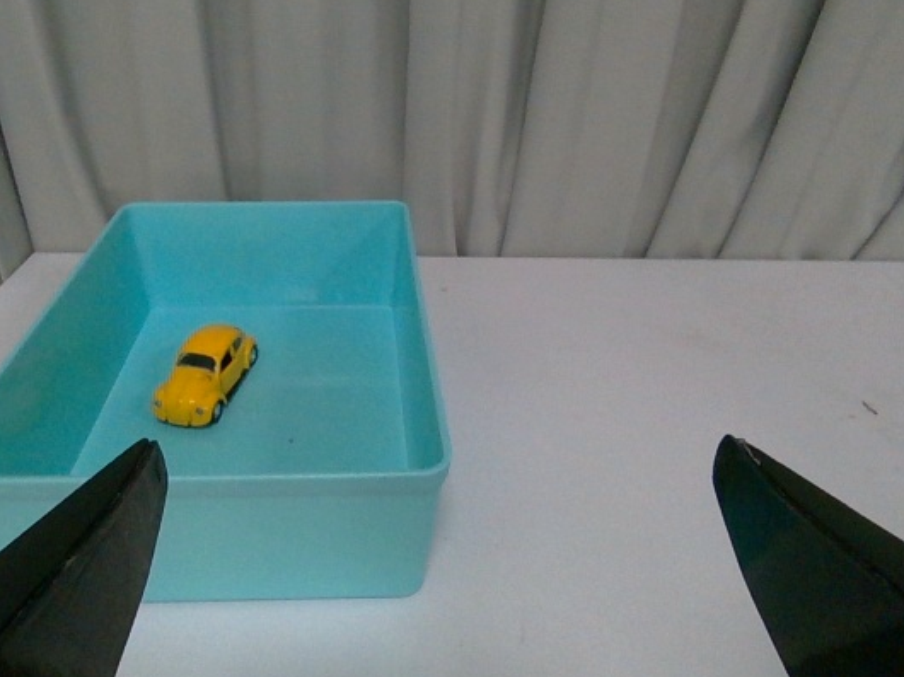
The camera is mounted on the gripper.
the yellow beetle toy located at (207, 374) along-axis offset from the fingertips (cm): 29.8
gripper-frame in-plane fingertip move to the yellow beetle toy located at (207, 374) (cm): left 11.7 and down 20.4
